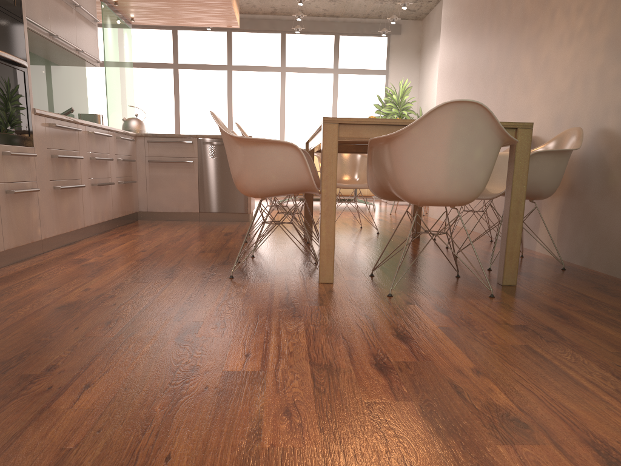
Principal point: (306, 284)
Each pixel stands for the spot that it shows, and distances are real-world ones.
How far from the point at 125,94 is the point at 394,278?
260 inches

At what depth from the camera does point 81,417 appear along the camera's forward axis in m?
1.22

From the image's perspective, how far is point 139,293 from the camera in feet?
7.92

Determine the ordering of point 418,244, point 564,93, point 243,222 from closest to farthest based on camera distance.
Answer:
point 564,93
point 418,244
point 243,222

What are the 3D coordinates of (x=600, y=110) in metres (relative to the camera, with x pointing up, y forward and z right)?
(1.05, 3.23, 1.78)

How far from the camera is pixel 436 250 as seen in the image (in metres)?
3.98

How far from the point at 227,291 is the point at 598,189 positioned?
2.35 m

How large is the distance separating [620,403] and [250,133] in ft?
32.5

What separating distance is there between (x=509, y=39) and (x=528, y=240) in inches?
70.3

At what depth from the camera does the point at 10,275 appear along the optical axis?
275cm

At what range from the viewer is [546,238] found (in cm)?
387

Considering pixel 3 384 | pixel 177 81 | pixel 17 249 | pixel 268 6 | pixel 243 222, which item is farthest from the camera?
pixel 177 81

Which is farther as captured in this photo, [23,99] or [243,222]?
[243,222]

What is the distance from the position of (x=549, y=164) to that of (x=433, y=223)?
297 cm

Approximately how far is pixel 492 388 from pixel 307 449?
0.61 meters

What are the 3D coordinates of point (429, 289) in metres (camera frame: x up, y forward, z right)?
(-0.02, 2.65, 0.61)

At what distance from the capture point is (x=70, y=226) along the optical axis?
386 cm

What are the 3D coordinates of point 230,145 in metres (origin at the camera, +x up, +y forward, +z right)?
(0.72, 2.75, -0.39)

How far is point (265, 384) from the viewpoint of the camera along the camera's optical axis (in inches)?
56.4

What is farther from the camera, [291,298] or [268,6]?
[268,6]

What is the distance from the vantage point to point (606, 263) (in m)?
3.16

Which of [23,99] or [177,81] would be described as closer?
[23,99]

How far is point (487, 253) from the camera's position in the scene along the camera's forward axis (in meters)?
3.85
